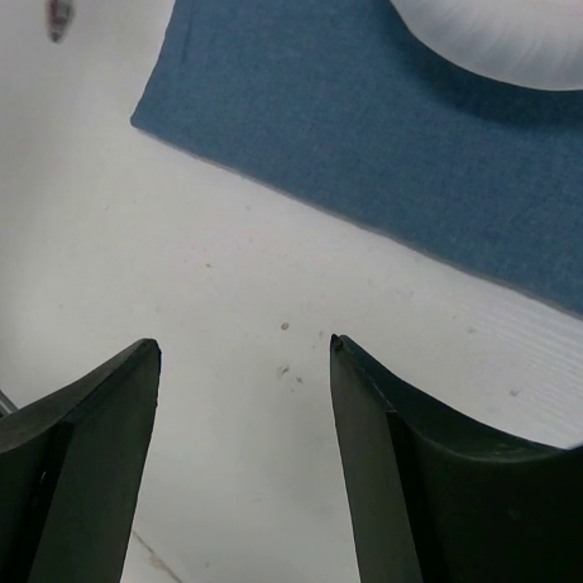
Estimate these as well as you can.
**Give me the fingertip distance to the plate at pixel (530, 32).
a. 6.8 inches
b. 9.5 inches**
a. 6.8 inches

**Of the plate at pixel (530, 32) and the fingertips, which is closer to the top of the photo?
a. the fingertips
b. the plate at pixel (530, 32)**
b. the plate at pixel (530, 32)

